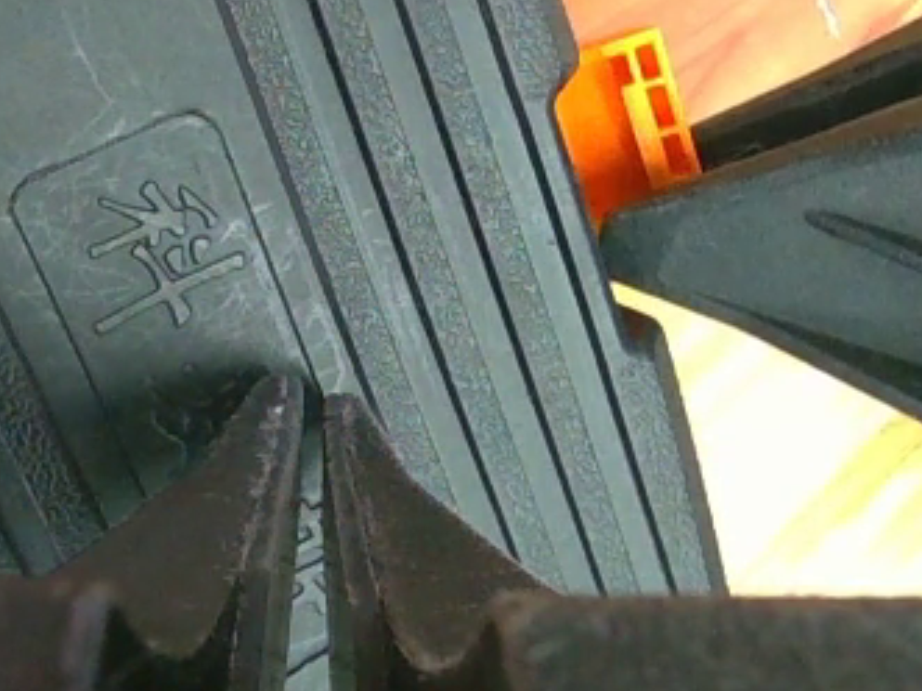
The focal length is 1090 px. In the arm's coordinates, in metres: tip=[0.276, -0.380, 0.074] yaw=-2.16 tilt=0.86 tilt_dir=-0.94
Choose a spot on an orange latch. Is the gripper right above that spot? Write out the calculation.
Orange latch: pixel (628, 135)
Where the gripper would land: (301, 406)
Gap right in the picture ≈ 0.067 m
Gap up in the picture ≈ 0.041 m
Picture right, in the arm's axes = (cos(yaw), sin(yaw)) = (cos(-2.16), sin(-2.16)) = (-0.556, -0.831)
Picture up, in the arm's axes = (-sin(yaw), cos(yaw)) = (0.831, -0.556)
Move = gap right * picture right + gap up * picture up = 0.067 * (-0.556, -0.831) + 0.041 * (0.831, -0.556) = (-0.003, -0.078) m
New position = tip + move = (0.276, -0.380) + (-0.003, -0.078) = (0.273, -0.458) m
Length of the move = sqrt((-0.003)^2 + (-0.078)^2) = 0.078 m
Lined up (within 0.02 m)? 0.078 >= 0.02, so no
